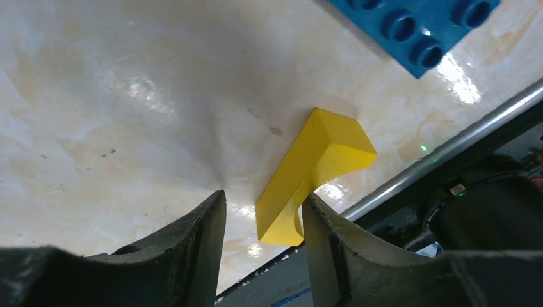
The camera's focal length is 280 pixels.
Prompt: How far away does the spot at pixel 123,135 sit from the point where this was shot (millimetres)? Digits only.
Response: 122

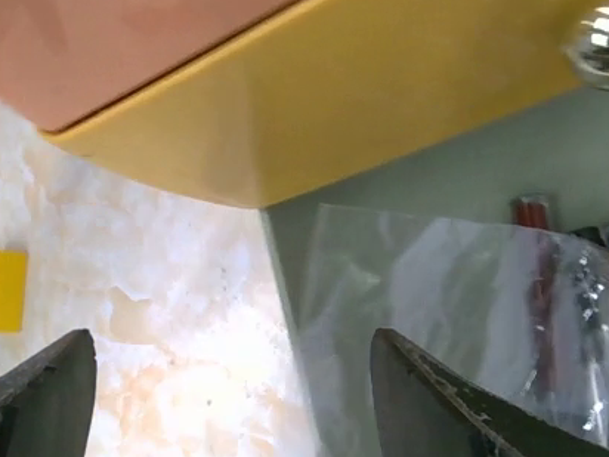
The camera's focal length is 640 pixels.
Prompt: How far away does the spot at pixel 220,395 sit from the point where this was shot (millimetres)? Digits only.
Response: 309

